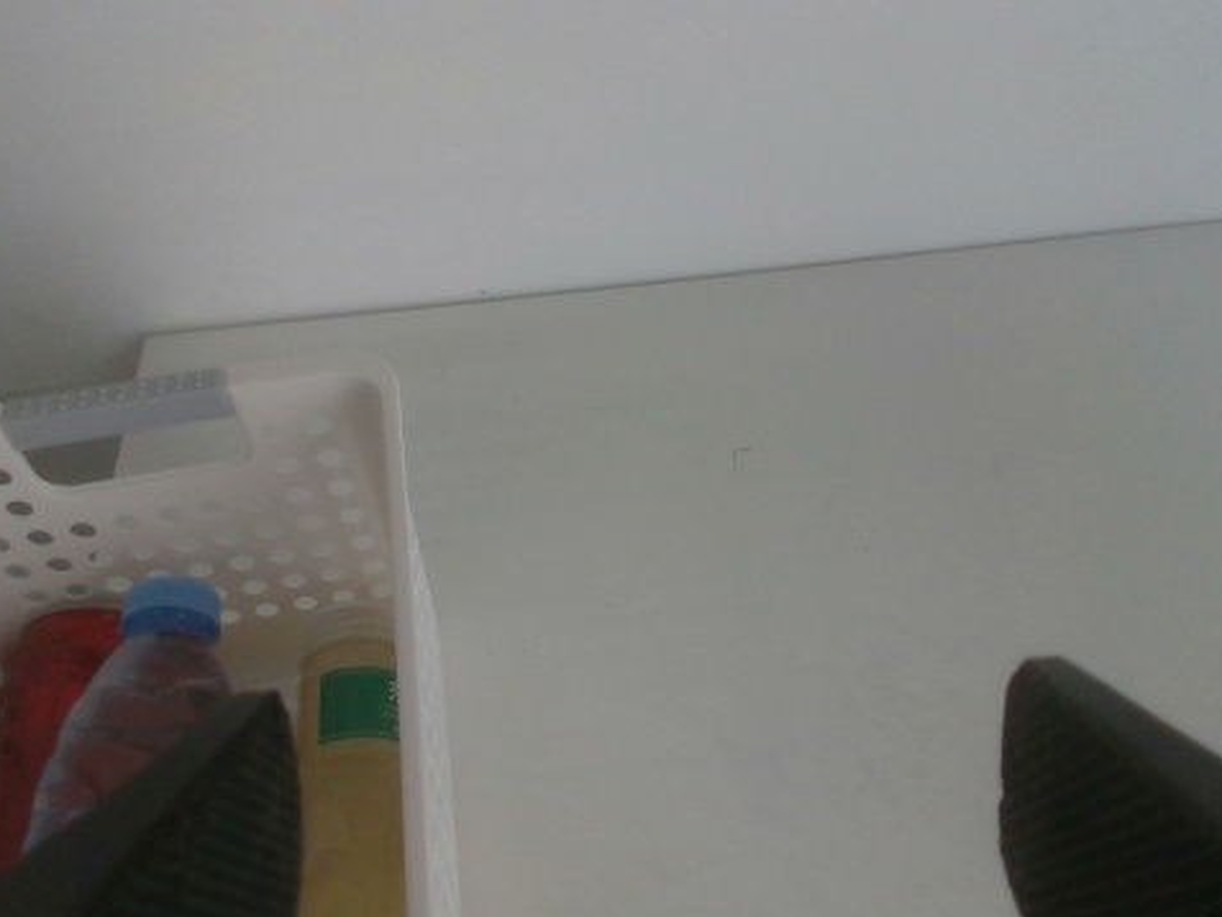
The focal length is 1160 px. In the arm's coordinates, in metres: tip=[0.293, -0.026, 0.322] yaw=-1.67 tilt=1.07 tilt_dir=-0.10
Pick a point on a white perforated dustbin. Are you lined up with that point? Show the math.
White perforated dustbin: at (416, 639)
Where the gripper would land if lowered vertically: below the picture
Gap right in the picture ≈ -0.064 m
Gap up in the picture ≈ 0.120 m
Picture right, in the arm's axes = (cos(yaw), sin(yaw)) = (cos(-1.67), sin(-1.67)) = (-0.099, -0.995)
Picture up, in the arm's axes = (-sin(yaw), cos(yaw)) = (0.995, -0.099)
Move = gap right × picture right + gap up × picture up = -0.064 × (-0.099, -0.995) + 0.120 × (0.995, -0.099) = (0.126, 0.052) m
Target = tip + move = (0.293, -0.026) + (0.126, 0.052) = (0.419, 0.026) m
Distance to move = √(0.126² + 0.052²) = 0.136 m
Lined up (within 0.02 m)? 0.136 ≥ 0.02, so no
